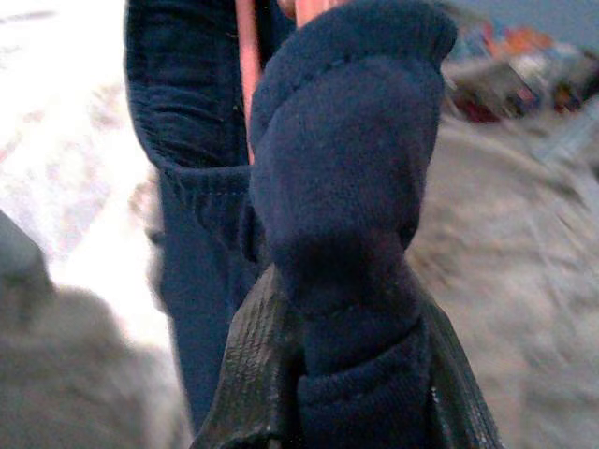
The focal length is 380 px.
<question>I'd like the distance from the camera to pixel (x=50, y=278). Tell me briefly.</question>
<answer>0.768 metres or so.</answer>
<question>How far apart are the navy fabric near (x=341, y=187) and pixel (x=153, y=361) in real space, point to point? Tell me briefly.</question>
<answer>Close to 0.780 metres.</answer>
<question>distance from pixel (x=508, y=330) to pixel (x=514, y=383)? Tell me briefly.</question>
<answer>Looks like 0.125 metres.</answer>
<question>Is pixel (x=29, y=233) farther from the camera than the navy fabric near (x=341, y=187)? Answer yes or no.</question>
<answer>yes</answer>
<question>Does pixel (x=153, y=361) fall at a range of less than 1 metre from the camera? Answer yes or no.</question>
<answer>yes</answer>
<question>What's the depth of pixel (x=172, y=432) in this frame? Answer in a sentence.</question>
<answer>It's about 0.677 metres away.</answer>
